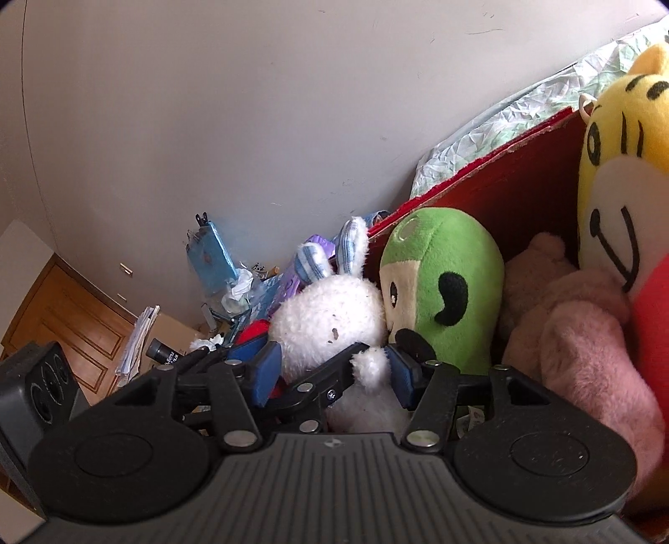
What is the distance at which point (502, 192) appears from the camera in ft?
0.536

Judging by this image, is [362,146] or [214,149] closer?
[362,146]

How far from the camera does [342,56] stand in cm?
44.0

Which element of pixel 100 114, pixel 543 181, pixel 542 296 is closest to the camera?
pixel 542 296

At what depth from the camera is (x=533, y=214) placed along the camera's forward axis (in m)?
0.162

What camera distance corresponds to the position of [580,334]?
0.076 metres

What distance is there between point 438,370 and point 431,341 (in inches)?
2.05

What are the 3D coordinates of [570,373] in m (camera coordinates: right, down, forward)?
(0.071, 0.031, 0.070)

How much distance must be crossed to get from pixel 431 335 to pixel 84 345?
254.8 centimetres

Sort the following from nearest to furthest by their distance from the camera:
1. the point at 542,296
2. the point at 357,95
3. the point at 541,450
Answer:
the point at 541,450
the point at 542,296
the point at 357,95

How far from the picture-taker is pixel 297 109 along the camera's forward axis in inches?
21.45

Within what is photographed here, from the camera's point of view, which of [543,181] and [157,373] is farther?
[543,181]

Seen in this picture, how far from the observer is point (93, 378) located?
169.9cm

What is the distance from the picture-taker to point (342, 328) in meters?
0.165

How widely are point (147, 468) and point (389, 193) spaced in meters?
0.651

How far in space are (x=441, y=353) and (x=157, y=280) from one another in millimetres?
1522

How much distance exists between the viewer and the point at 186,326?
3.484ft

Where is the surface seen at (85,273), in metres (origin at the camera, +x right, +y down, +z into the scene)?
(-1.835, 0.012, 1.754)

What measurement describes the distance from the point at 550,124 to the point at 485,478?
0.173 meters

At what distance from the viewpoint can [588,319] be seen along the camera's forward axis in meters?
0.079

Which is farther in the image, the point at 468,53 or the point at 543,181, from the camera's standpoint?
the point at 468,53

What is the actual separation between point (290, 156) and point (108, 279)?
5.584 feet

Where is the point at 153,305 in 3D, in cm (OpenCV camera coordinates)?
(-111.2, 20.7, 167.7)
